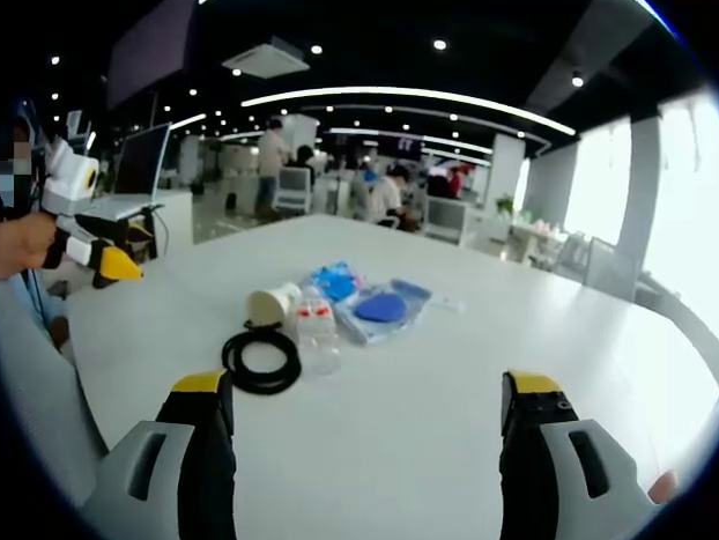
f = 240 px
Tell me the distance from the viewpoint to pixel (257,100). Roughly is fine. ~387 centimeters.
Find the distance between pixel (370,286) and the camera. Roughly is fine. ~55 centimeters.
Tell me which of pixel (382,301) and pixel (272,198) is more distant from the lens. Pixel (272,198).
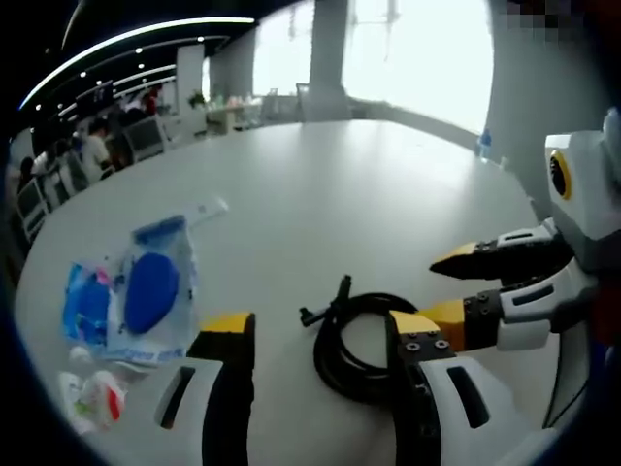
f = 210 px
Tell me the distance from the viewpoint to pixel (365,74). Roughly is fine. ~185 centimeters.
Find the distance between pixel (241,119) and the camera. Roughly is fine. ~249 centimeters.
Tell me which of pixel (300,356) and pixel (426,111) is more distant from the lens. Pixel (426,111).
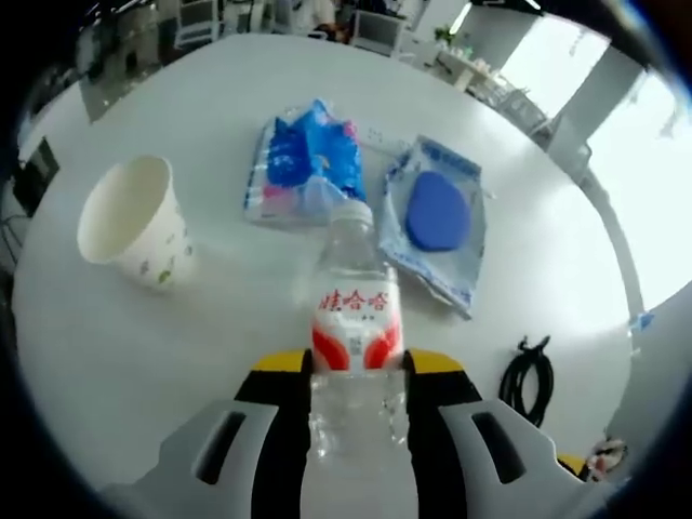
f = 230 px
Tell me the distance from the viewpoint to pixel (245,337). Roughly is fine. ~14 centimeters.
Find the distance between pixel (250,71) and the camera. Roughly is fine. ~30 centimeters.
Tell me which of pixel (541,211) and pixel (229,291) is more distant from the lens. Pixel (541,211).
